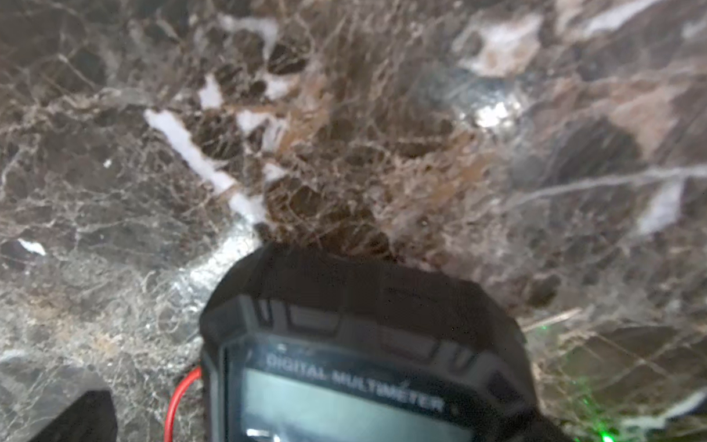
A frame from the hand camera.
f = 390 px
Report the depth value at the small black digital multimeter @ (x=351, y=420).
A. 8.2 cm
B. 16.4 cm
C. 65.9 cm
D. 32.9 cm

A

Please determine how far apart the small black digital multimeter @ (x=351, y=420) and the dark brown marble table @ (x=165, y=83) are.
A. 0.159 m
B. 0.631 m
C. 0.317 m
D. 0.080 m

D

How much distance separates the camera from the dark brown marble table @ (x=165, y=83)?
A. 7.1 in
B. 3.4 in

B

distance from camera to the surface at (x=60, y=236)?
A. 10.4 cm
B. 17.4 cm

A

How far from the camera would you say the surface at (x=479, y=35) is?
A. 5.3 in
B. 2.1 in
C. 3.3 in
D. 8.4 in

C

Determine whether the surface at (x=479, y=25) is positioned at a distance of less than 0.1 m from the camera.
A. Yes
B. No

A

